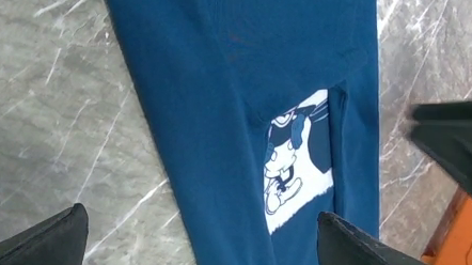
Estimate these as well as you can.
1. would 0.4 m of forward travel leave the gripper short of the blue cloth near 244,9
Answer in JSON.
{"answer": false}
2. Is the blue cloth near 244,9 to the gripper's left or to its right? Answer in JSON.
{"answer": "right"}
